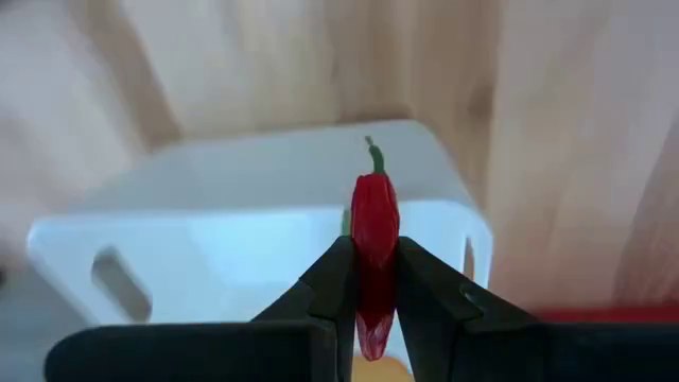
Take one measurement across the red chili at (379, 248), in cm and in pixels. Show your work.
Real size ~ 1.1 cm
Edge pixels: (355, 248), (394, 248)
Size in the image = 394 - 355 = 39 px
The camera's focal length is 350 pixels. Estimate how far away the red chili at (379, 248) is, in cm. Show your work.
Depth = focal length * real size / size in the image = 350 * 1.1 / 39 = 9.9 cm
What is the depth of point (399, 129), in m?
0.178
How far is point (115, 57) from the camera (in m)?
0.180
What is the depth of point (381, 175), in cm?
9.9
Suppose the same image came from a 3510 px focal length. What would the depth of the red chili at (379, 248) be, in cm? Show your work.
Depth = focal length * real size / size in the image = 3510 * 1.1 / 39 = 99.0 cm
